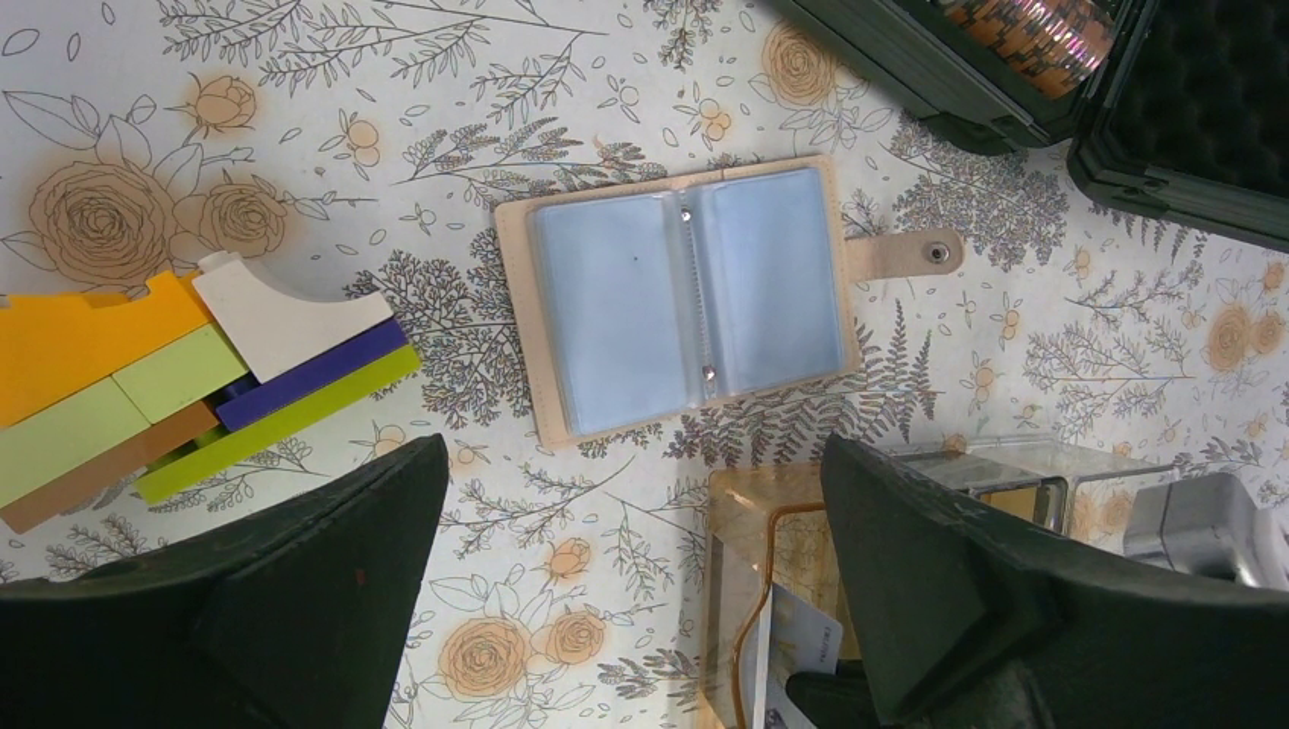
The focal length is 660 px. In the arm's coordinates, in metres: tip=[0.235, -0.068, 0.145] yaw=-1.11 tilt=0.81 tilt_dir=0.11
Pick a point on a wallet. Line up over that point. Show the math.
Wallet: at (683, 274)
Spot straight below the gripper: (533, 380)
Error right in the picture ≈ 0.063 m
Error up in the picture ≈ 0.044 m
Picture right, in the arm's axes = (cos(yaw), sin(yaw)) = (cos(-1.11), sin(-1.11)) = (0.445, -0.896)
Picture up, in the arm's axes = (-sin(yaw), cos(yaw)) = (0.896, 0.445)
Move = error right * picture right + error up * picture up = 0.063 * (0.445, -0.896) + 0.044 * (0.896, 0.445) = (0.067, -0.037) m
Goal = tip + move = (0.235, -0.068) + (0.067, -0.037) = (0.302, -0.105) m
Distance to move = sqrt(0.067^2 + (-0.037)^2) = 0.077 m
Lined up to begin with (within 0.02 m)? 0.077 >= 0.02, so no
